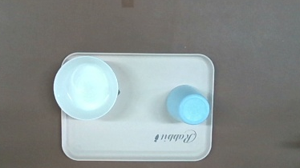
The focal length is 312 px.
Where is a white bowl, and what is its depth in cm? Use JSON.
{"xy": [86, 88], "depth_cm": 61.3}
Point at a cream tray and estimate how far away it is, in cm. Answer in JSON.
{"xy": [131, 142], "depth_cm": 64.3}
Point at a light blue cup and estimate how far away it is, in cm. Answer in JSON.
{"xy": [188, 106], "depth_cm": 54.9}
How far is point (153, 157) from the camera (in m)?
0.646
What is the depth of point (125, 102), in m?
0.635
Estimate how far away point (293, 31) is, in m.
0.627
